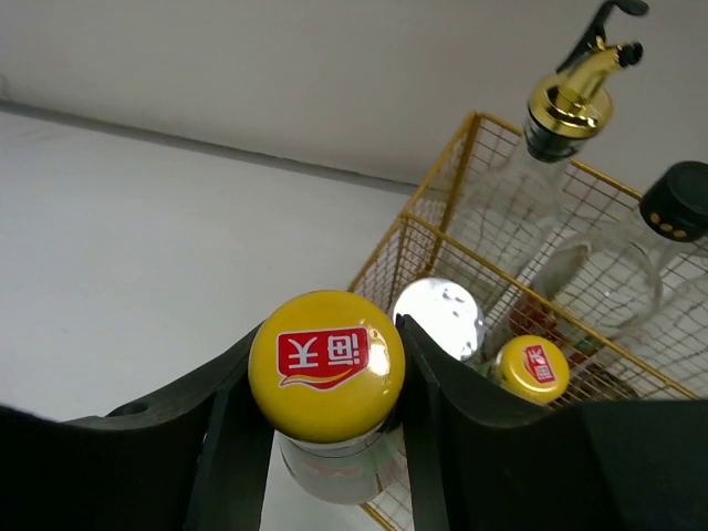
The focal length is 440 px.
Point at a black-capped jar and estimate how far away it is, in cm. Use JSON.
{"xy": [676, 199], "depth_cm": 18.1}
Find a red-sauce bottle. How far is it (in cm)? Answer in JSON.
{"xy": [332, 470], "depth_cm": 12.2}
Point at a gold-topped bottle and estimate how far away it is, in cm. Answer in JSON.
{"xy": [570, 105], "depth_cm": 18.3}
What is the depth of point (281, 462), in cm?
39.5
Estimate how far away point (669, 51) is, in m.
0.365
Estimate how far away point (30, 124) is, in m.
0.609
